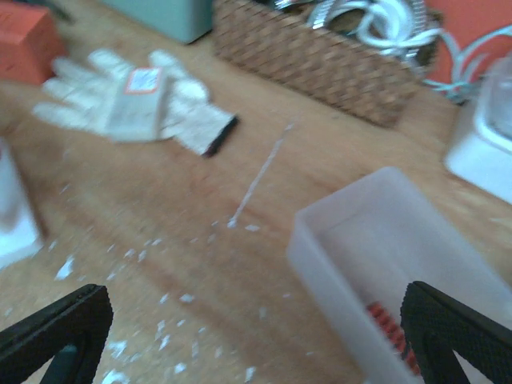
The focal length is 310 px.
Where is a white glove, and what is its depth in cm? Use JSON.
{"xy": [190, 120], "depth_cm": 34.2}
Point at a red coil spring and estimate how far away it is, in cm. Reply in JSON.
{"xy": [395, 334], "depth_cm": 23.4}
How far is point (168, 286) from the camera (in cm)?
25.3
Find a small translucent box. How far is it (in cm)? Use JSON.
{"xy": [374, 238], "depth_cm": 30.4}
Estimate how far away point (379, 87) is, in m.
0.34
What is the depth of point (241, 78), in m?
0.41
